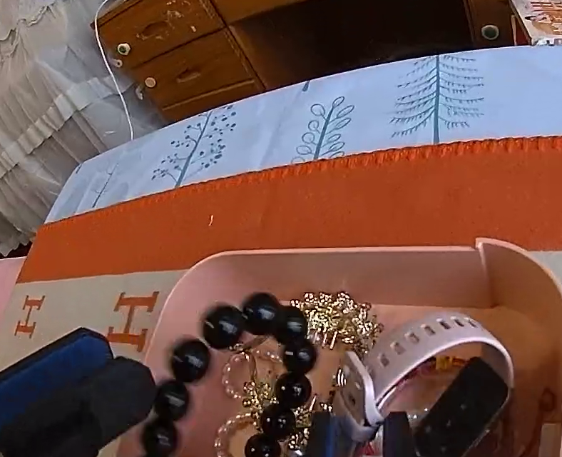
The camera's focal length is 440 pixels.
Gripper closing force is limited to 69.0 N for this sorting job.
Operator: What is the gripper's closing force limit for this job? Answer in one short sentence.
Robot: The closing force limit is 69.0 N.
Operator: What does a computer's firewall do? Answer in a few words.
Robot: Filters network traffic
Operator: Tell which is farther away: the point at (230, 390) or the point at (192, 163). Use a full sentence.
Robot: Ranking the point at (230, 390) and the point at (192, 163) by depth, the farther comes out as the point at (192, 163).
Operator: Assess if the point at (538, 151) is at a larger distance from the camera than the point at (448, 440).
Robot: Yes
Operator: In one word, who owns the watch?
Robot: Unknown
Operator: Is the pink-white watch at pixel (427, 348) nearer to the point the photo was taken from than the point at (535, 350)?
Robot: Yes
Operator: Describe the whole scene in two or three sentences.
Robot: A pink tray of jewelry and a watch rests on an orange and cream fabric decorated with letter H shapes. Behind it is a pale cloth printed with blue-green trees and plants, and further back are brown wooden drawers and a sheer whitish curtain. Dark gripper parts reach in from the bottom of the view.
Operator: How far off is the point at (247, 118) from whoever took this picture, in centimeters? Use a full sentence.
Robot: The point at (247, 118) appears at a camera distance of 36.7 centimeters.
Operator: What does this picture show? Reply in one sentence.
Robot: A pink tray holding a black beaded bracelet, gold-toned jewelry and a pale-strapped watch sits on an orange and cream cloth, with dark gripper parts at the lower edge.
